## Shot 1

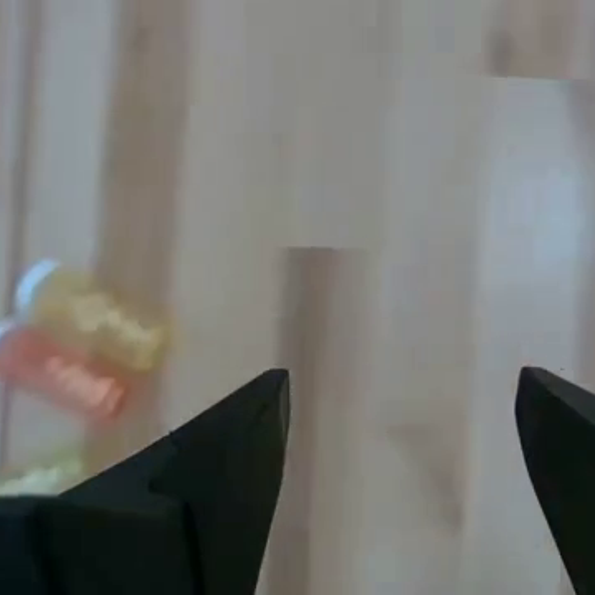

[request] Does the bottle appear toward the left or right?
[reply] left
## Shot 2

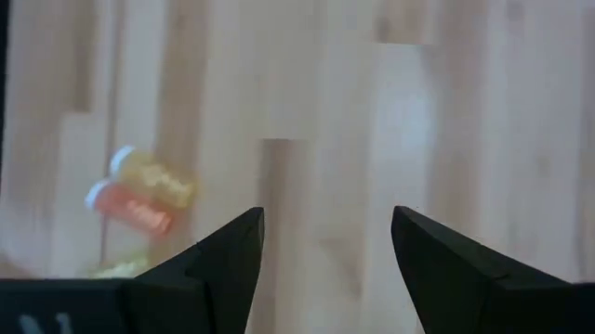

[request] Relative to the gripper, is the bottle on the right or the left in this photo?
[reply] left
